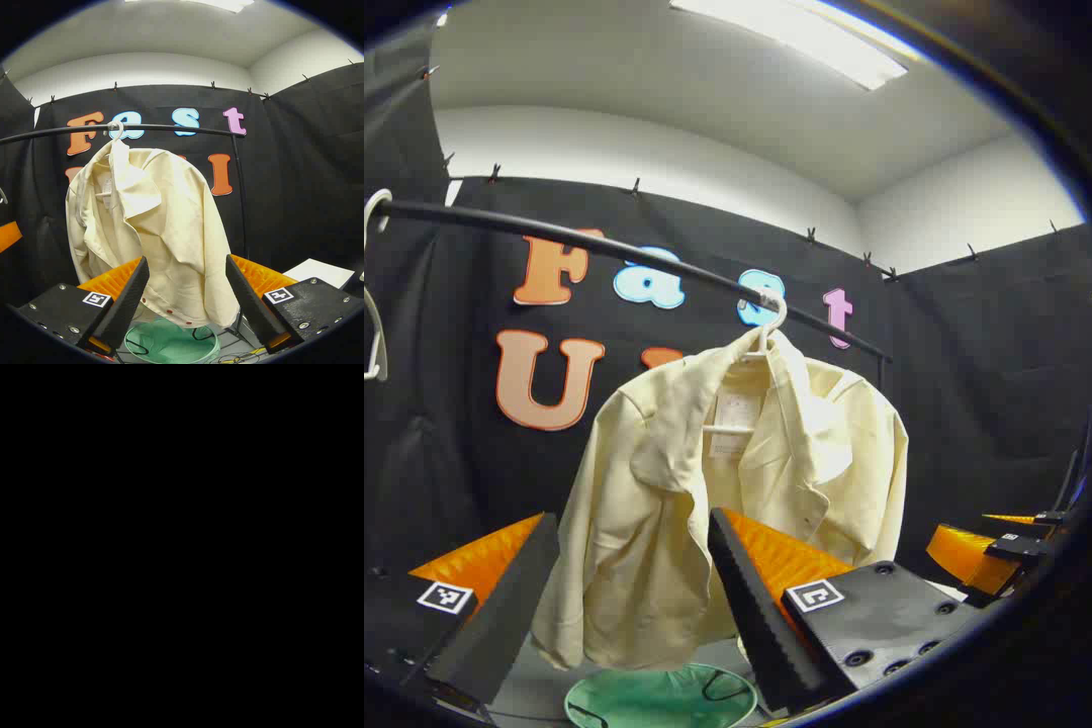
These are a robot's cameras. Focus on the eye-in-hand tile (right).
A straight line from the rail at (559,232) to the spot at (814,244) would be 124 cm long.
A straight line from the spot at (501,191) to the shirt at (741,475) would be 126 cm long.
A straight line from the spot at (674,540) to the spot at (408,210) would be 48 cm long.
A straight line from the spot at (657,150) to the spot at (770,593) would be 172 cm long.
The z-distance from the camera to the rail at (559,232) is 22 cm.
Relative to the camera, the shirt at (741,475) sits at a depth of 35 cm.
